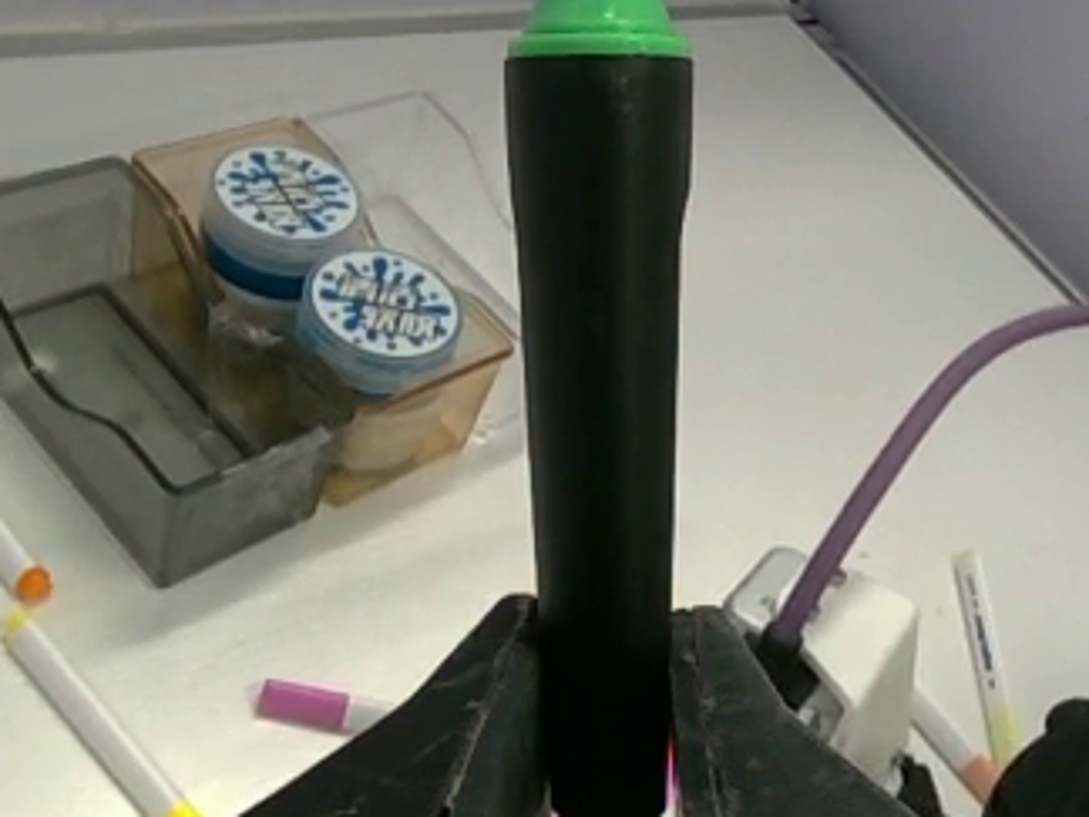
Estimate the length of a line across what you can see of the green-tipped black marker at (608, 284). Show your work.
Actual size ~ 1.3 cm
Endpoints: (522, 284), (677, 284)
Apparent size = 677 - 522 = 155 px
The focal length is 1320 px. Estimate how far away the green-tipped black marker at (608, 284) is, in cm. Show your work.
Depth = focal length * actual size / apparent size = 1320 * 1.3 / 155 = 11.1 cm
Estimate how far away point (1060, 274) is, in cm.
93.0
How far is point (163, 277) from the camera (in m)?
0.549
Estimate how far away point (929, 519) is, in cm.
67.2
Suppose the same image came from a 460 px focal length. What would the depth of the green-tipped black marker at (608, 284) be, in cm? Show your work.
Depth = focal length * actual size / apparent size = 460 * 1.3 / 155 = 3.9 cm
